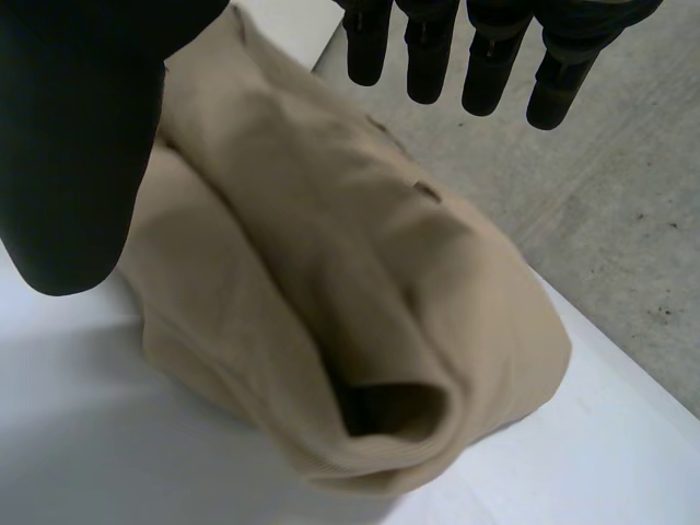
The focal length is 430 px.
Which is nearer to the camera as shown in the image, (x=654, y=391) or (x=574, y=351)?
(x=574, y=351)

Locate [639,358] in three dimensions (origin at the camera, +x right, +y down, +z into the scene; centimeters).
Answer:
(40.8, 13.8, 59.4)

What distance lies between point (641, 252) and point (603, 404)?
1.086ft

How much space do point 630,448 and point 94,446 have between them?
0.358 metres

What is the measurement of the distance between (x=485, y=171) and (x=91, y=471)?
71.1 cm

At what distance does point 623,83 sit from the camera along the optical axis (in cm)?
60.5

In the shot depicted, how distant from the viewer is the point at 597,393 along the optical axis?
14.61 inches

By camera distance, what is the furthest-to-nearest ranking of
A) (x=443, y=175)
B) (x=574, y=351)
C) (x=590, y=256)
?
(x=443, y=175)
(x=590, y=256)
(x=574, y=351)

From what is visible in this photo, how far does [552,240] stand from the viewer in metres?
0.661

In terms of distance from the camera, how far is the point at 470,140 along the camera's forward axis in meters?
0.737

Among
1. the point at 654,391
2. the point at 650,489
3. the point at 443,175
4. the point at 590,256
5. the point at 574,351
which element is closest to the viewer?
the point at 650,489

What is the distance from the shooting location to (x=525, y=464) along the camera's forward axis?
217mm

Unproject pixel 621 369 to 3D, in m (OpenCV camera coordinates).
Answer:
(0.327, 0.131, 0.507)

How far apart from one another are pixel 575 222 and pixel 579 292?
0.344ft

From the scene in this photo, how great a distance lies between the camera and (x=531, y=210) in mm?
679

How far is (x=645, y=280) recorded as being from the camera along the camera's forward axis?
0.590 metres

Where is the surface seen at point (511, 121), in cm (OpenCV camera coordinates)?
(26.8, -22.2, 69.6)

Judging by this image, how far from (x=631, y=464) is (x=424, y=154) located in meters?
0.595

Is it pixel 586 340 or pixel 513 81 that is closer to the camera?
pixel 586 340

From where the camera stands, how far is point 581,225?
638 millimetres

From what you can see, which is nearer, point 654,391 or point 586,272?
point 654,391

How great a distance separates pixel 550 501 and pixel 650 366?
501 mm

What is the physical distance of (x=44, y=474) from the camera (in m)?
0.102
